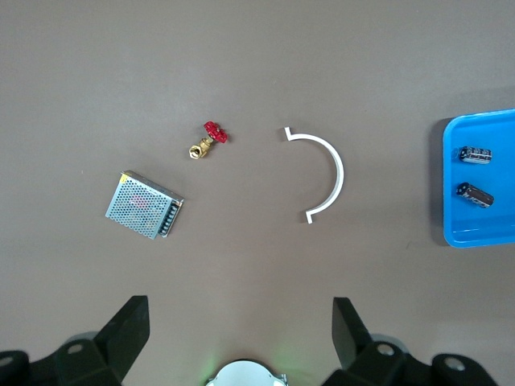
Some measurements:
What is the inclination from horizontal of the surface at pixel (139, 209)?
3 degrees
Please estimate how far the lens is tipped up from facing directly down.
12 degrees
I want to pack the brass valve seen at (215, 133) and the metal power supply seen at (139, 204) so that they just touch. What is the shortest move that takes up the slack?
8.1 cm
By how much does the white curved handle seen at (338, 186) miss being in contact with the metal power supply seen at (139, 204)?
23.6 cm
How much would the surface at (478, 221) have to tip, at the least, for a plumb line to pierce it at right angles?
2 degrees
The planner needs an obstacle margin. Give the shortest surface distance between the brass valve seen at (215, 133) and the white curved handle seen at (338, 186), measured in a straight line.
11.2 cm
